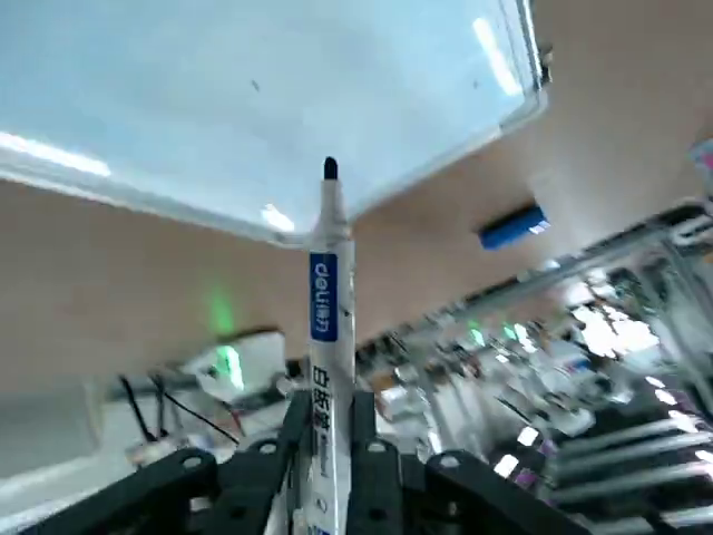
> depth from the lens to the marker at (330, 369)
around 13.3 centimetres
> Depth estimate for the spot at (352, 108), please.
around 31.2 centimetres
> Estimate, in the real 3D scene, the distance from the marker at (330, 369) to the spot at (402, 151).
around 29.5 centimetres
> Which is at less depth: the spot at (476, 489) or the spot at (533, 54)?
the spot at (476, 489)
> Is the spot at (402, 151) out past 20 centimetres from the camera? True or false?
true
